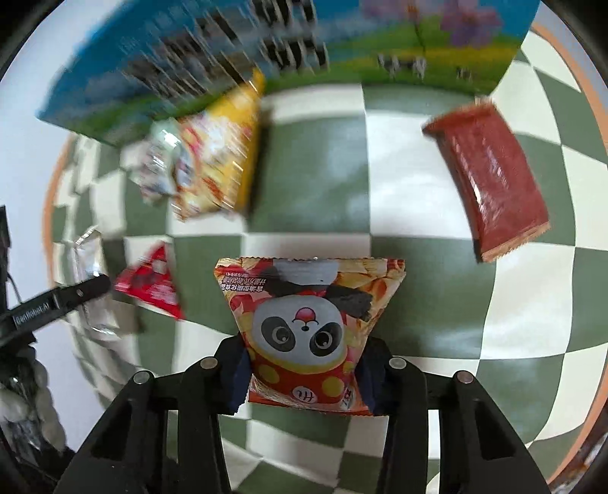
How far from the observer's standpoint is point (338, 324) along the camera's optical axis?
8.1 cm

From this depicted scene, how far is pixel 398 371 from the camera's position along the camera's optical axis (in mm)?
71

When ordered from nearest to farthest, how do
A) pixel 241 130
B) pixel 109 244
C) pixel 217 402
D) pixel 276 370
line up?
pixel 217 402, pixel 276 370, pixel 241 130, pixel 109 244

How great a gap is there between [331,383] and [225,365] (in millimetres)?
42

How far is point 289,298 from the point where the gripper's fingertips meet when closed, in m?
0.05

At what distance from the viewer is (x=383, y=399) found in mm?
63

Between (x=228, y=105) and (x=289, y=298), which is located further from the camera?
(x=228, y=105)

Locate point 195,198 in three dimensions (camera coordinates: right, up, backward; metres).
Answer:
(-0.103, 0.054, -0.212)

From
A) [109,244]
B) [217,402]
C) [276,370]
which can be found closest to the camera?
[217,402]

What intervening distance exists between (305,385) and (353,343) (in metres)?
0.03

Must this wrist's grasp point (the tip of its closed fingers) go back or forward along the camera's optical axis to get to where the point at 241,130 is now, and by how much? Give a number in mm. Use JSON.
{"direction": "forward", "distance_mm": 56}

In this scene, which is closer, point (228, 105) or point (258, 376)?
point (258, 376)

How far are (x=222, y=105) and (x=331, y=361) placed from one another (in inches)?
9.34

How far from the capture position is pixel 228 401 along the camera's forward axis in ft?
0.21

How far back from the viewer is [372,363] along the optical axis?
80mm

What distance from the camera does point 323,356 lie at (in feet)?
0.27

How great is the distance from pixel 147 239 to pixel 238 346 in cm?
26.3

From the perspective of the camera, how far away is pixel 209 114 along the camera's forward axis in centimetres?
19.7

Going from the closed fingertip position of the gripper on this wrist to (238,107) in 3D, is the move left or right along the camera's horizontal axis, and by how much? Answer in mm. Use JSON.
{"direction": "left", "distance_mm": 59}

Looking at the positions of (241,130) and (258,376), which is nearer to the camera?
(258,376)

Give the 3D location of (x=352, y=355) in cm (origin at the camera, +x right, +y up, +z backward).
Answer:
(2.0, -3.9, -8.2)

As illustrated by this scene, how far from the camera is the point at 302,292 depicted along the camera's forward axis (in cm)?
8.5

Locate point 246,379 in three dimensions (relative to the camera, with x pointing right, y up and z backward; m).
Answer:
(-0.022, -0.052, -0.085)

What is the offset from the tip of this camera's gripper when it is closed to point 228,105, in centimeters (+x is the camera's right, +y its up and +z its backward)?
(-7.1, 18.2, -6.0)

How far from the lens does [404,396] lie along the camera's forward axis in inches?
2.27
